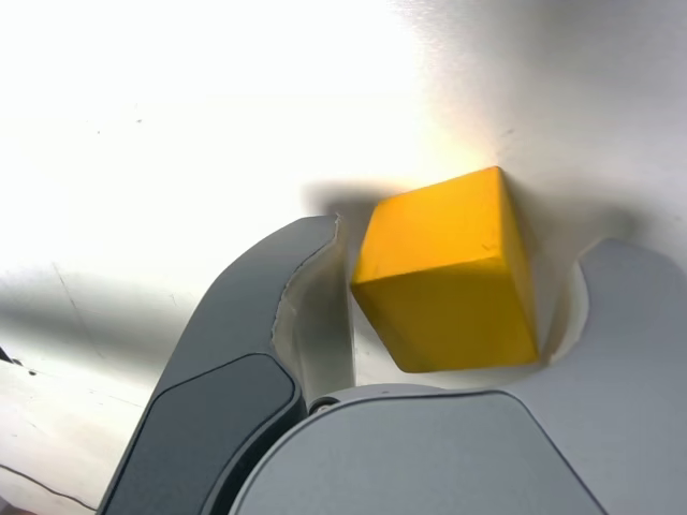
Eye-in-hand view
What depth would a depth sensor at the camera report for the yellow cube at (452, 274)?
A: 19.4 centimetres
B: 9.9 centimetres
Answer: B
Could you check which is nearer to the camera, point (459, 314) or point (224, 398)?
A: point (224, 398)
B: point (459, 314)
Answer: A
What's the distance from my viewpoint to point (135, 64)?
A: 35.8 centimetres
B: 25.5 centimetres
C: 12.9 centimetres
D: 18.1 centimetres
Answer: C
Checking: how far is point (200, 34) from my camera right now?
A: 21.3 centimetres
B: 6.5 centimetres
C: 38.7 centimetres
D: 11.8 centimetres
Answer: D
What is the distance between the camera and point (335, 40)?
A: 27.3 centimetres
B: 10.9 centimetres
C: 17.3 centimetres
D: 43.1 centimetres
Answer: B
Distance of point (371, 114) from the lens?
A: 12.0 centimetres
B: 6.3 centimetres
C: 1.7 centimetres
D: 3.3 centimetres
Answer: A
